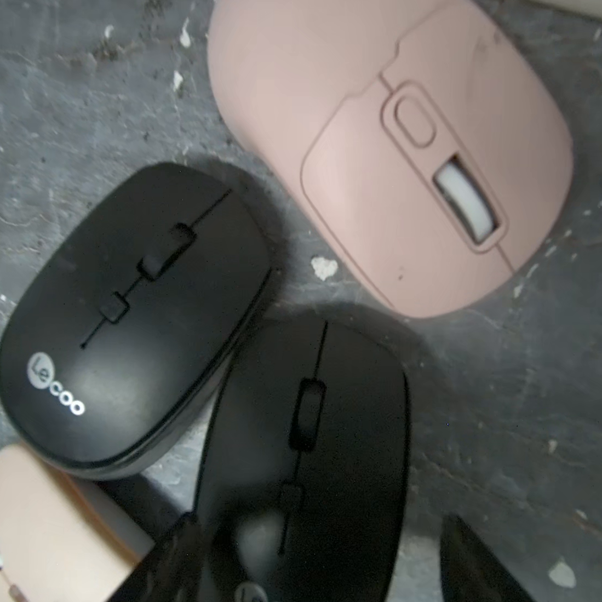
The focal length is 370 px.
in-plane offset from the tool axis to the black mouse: Left by 0.005 metres; up by 0.010 metres
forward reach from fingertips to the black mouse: 0.007 metres
